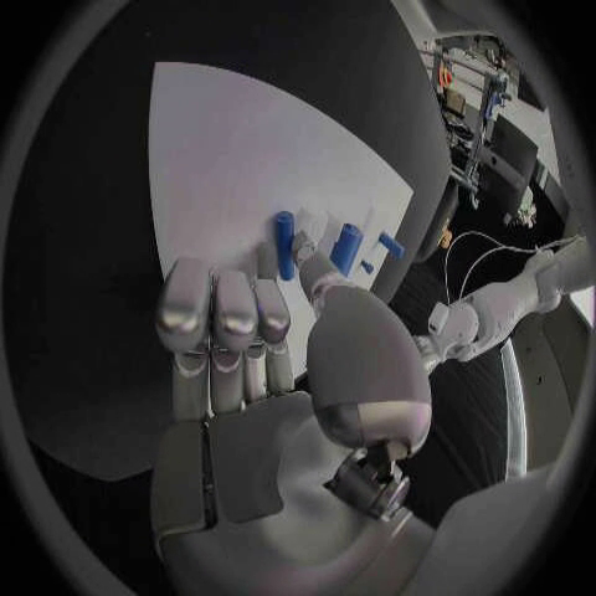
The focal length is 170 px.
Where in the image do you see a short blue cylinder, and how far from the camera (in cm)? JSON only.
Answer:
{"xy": [284, 243], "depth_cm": 12.5}

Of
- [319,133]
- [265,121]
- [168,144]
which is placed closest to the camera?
[168,144]

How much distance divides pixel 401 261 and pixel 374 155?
0.41m

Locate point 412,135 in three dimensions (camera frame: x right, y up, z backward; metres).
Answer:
(0.173, 0.186, -0.160)

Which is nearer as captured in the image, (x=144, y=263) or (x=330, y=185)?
(x=144, y=263)

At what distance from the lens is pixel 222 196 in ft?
0.29

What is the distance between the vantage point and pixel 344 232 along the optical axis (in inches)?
5.78

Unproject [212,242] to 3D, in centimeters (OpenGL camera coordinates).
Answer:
(-5.4, 2.9, -10.2)

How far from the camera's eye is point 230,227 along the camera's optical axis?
10.5 cm

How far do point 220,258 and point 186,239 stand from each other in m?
0.03

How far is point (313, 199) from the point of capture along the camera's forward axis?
0.13 m

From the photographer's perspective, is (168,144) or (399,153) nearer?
(168,144)

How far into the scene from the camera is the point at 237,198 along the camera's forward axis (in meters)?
0.10

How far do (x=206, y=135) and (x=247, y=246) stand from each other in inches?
2.68

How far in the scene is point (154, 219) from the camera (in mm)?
71

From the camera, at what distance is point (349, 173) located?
0.446 ft

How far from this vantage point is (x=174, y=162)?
0.205ft
